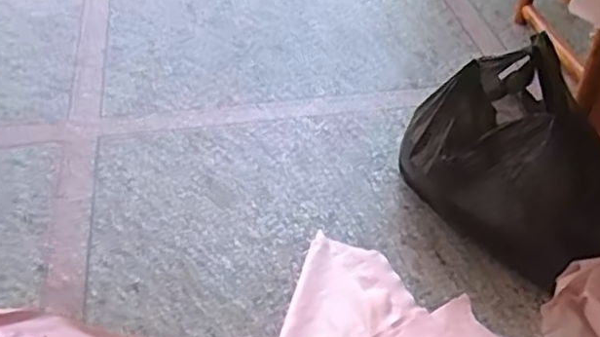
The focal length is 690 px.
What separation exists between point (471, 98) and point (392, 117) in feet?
1.16

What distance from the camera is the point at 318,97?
1.52m

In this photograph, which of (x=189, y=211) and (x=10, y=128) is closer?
(x=189, y=211)

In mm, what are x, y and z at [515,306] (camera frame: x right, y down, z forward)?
(352, 225, 1115)

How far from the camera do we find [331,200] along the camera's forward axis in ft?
4.22

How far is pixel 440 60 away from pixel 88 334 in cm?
98.8

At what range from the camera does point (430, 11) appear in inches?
70.64

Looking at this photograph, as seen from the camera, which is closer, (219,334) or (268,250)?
(219,334)

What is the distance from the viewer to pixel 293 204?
127.9 cm

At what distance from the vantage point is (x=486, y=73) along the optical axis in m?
1.09

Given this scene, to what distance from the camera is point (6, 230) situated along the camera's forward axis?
121.5cm

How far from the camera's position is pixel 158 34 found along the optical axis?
5.600 feet

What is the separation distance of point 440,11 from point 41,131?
104.0 cm

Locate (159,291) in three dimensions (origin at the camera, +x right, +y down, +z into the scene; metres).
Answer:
(-0.233, 0.204, 1.137)

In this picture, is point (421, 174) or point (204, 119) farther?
point (204, 119)

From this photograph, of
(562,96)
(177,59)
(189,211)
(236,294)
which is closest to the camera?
(562,96)

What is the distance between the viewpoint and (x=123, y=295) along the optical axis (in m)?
1.12

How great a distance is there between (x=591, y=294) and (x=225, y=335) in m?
0.57

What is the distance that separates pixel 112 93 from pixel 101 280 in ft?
1.70

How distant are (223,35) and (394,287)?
85.6cm

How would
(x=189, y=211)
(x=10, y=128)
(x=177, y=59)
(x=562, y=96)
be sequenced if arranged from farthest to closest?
(x=177, y=59)
(x=10, y=128)
(x=189, y=211)
(x=562, y=96)

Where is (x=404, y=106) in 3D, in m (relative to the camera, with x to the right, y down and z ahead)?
(0.227, -0.134, 1.484)

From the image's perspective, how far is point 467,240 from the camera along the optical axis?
119.8cm
